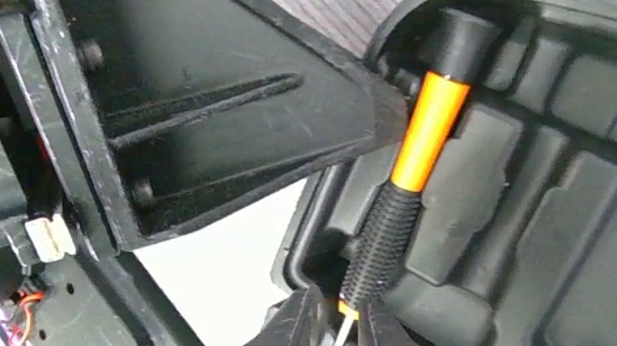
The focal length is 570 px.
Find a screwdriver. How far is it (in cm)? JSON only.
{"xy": [464, 35], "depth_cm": 13.9}
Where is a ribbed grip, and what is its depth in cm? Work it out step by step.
Location: (391, 218)
Edges: (360, 303), (402, 189)
Apparent size = √((402 − 360)² + (303 − 189)²) = 121 px
Physical size ≈ 3.7 cm
Depth = focal length × physical size ÷ apparent size = 570 × 3.7 ÷ 121 = 17.4 cm
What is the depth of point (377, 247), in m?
0.16
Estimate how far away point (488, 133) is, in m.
0.15
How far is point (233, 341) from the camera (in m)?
0.24
